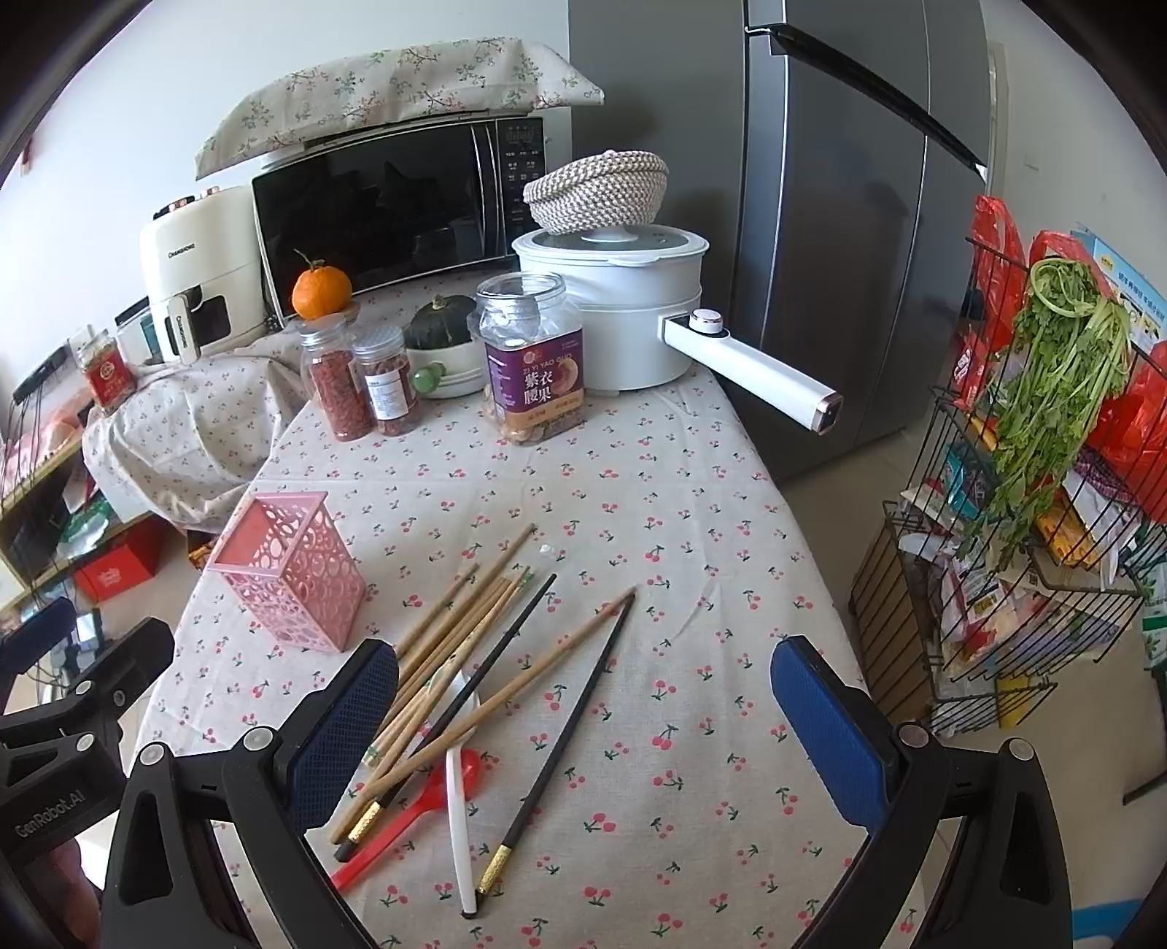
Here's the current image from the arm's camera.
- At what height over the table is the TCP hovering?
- 157 mm
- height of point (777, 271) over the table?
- 155 mm
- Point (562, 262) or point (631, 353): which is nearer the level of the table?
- point (631, 353)
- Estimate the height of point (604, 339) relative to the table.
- 86 mm
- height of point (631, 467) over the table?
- 0 mm
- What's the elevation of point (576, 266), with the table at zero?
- 170 mm
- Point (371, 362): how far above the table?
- 103 mm
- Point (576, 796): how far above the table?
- 0 mm
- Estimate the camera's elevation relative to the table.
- 273 mm
